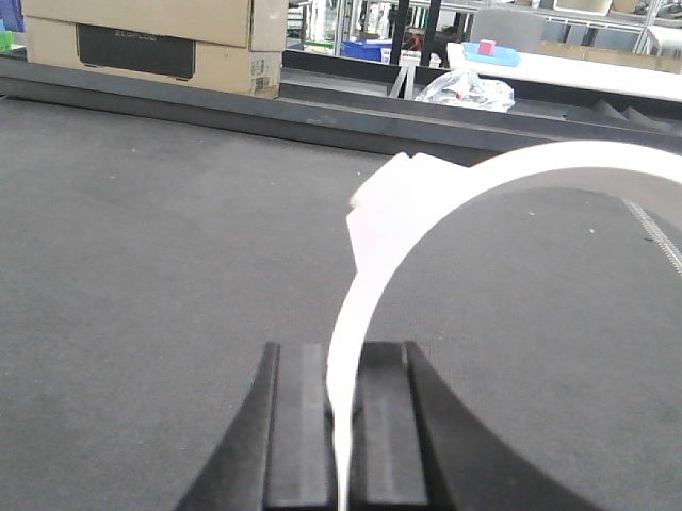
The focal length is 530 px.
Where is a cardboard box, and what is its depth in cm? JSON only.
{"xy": [119, 52], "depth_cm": 106.0}
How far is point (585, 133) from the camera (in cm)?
119.7
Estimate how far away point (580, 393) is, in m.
0.533
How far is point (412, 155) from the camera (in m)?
1.040
